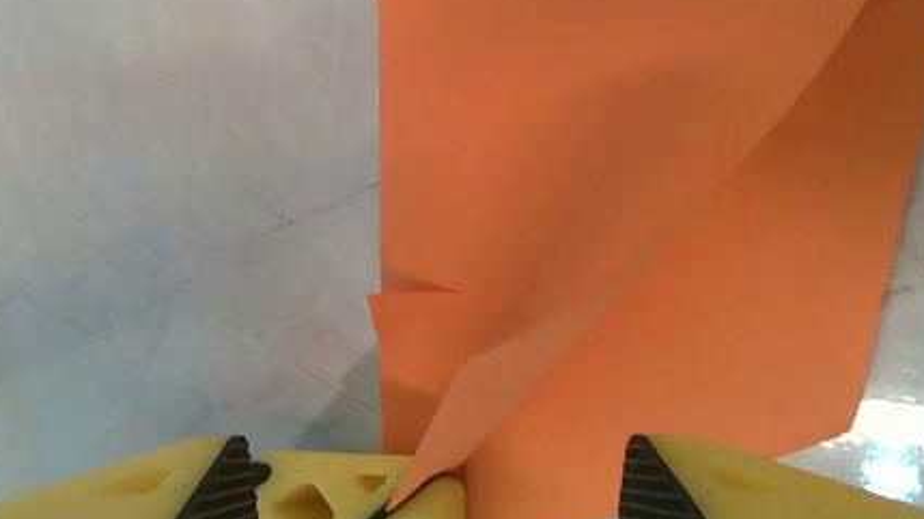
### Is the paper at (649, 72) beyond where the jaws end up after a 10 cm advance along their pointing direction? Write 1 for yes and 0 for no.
0

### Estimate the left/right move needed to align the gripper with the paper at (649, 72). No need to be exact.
Seen from the wrist camera, the paper at (649, 72) is offset from the fingertips by 0.03 m to the right.

